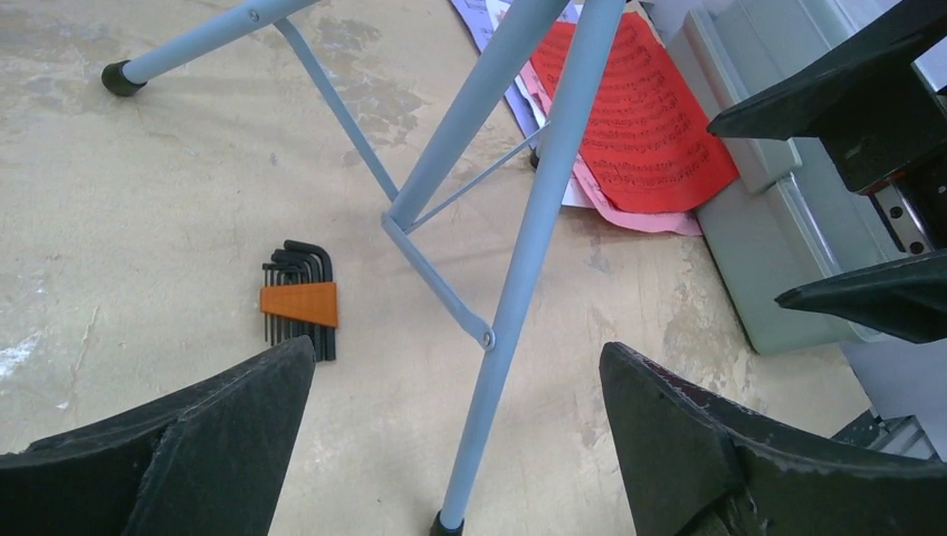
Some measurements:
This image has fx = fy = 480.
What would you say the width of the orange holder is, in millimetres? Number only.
24

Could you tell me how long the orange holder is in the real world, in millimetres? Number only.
47

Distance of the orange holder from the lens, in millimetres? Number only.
303

